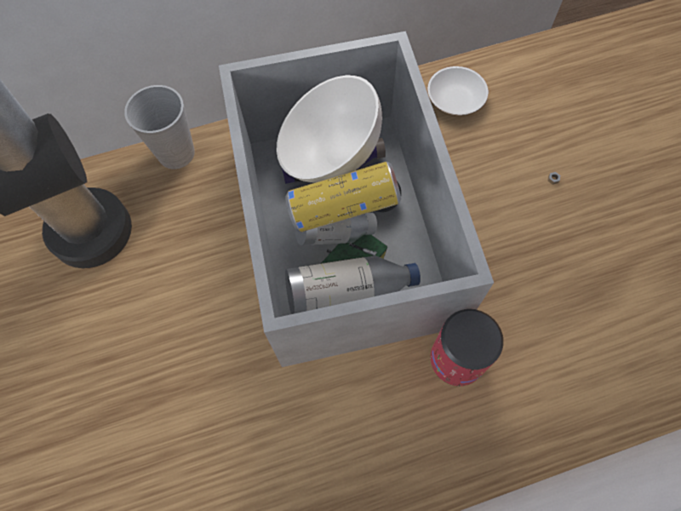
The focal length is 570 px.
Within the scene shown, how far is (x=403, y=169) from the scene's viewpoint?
2.931 feet

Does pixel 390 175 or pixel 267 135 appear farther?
pixel 267 135

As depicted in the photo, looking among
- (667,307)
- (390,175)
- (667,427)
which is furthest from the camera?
(667,307)

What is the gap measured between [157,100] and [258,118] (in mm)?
151

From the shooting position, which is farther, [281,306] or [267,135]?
[267,135]

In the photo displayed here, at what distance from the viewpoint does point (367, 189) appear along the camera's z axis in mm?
672

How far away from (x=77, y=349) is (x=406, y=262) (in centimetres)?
47.6

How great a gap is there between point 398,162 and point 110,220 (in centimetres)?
44.2

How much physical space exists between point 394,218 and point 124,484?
1.680 ft

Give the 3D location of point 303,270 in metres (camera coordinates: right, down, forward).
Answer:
(-0.046, 0.018, 0.704)

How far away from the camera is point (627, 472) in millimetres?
468

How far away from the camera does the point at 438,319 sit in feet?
2.394

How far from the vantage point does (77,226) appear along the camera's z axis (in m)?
0.777

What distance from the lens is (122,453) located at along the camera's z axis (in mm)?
735

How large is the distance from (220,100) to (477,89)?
72.5 cm

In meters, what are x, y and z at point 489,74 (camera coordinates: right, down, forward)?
(0.253, -0.307, 0.969)

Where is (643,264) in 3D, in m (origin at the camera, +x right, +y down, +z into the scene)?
(0.437, 0.013, 0.826)

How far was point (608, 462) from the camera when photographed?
62.3 cm

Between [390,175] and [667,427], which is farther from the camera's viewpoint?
[667,427]

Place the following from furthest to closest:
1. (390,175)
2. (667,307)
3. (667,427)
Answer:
(667,307) → (667,427) → (390,175)

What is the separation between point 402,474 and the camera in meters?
0.718

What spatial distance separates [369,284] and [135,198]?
1.367 ft

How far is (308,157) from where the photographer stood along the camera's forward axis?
0.782 metres
